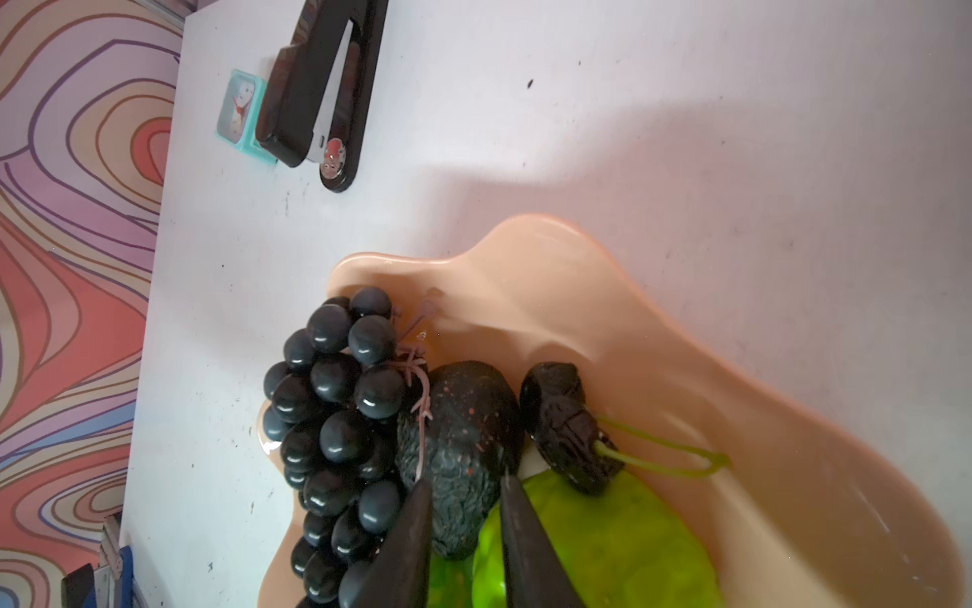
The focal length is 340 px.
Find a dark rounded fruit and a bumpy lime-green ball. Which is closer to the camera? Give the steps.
Dark rounded fruit: at (372, 340), depth: about 12.9 cm
Bumpy lime-green ball: at (633, 556), depth: about 9.2 cm
Compare the depths: 9.2 < 12.9
Closer: bumpy lime-green ball
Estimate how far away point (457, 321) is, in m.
0.160
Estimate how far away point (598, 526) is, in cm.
9.8
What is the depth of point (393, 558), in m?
0.066
